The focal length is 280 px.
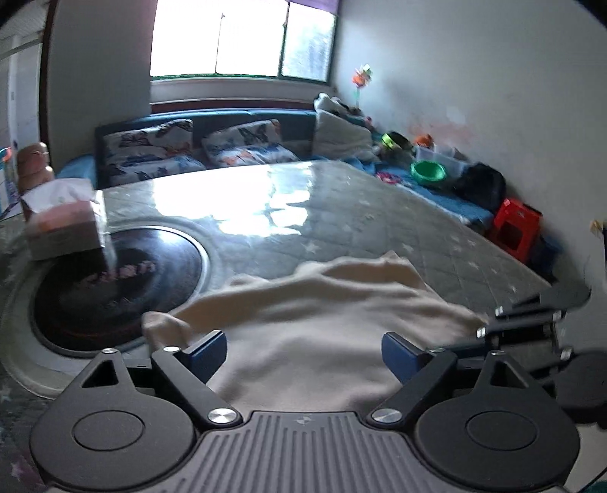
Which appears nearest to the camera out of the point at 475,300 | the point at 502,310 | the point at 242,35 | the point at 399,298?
the point at 502,310

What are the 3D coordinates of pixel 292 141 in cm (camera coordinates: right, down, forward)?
(-9.6, -100.0, 208.3)

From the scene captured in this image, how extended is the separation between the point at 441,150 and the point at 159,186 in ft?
6.630

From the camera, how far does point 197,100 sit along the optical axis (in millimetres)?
1796

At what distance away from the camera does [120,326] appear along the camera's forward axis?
21.9 centimetres

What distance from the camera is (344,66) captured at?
2547 mm

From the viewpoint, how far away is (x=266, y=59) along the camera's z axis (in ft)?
7.615

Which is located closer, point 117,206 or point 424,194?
point 117,206

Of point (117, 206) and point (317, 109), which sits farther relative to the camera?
point (317, 109)

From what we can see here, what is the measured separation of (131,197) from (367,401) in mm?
513

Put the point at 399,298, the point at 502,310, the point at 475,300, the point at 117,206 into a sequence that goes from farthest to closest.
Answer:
the point at 117,206, the point at 475,300, the point at 399,298, the point at 502,310

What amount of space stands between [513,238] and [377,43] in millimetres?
2243

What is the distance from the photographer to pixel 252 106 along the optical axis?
2088 mm

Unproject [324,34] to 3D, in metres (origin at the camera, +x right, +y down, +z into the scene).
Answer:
(0.227, -2.685, 2.421)

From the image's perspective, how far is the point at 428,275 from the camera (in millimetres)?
338

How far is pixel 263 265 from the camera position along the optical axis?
0.318 meters

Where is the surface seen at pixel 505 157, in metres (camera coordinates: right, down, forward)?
(1.492, -0.816, 1.585)

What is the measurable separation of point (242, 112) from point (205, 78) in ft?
2.482

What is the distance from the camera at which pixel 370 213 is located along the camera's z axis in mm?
482

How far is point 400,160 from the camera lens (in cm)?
212.3

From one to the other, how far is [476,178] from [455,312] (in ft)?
6.411

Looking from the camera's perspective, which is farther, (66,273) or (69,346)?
(66,273)

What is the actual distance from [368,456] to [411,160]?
93.44 inches
